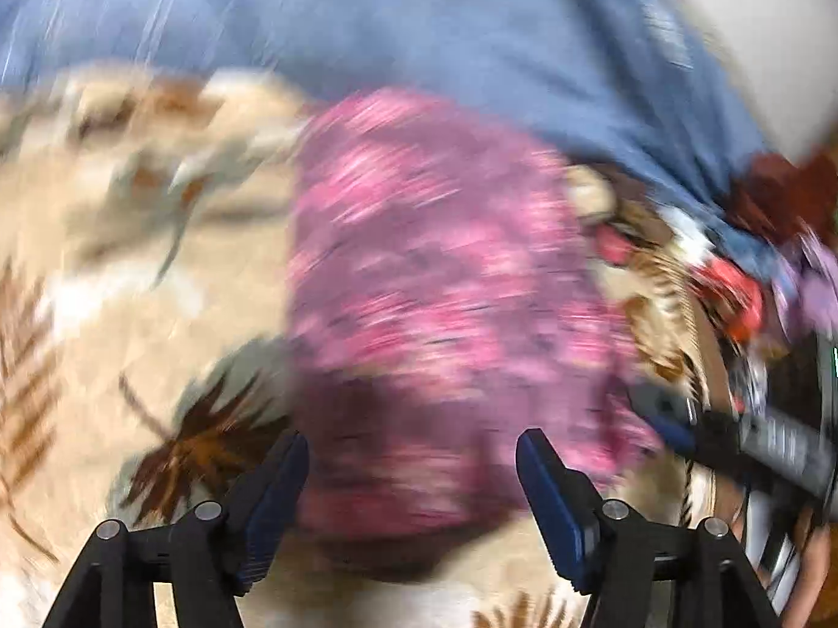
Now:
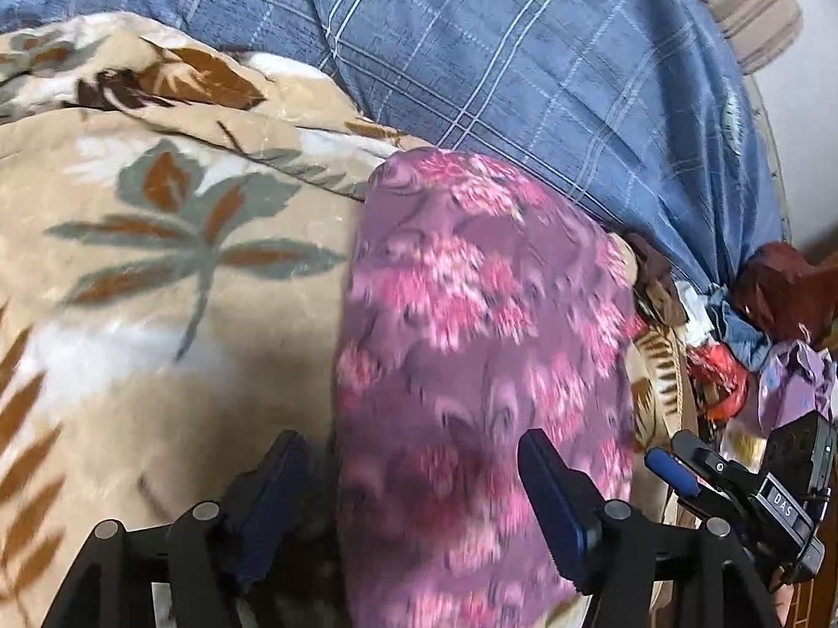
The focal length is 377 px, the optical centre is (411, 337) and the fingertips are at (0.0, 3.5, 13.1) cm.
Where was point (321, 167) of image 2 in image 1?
[273, 148]
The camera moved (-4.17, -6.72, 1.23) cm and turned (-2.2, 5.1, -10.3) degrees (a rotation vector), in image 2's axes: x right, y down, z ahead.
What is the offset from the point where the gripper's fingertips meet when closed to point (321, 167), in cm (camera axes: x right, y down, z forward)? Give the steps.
Same point in image 1: (273, 148)
Lens distortion: too large to triangulate
Estimated depth ~ 23.8 cm
Right of the camera ~ -6.2 cm
Down from the camera ~ -11.8 cm
Offset = (right, down, depth) - fingertips = (-6.2, -11.8, 23.8) - (0.0, 3.5, 13.1) = (-6.2, -15.3, 10.7) cm
Would the fingertips close on that exact spot? no
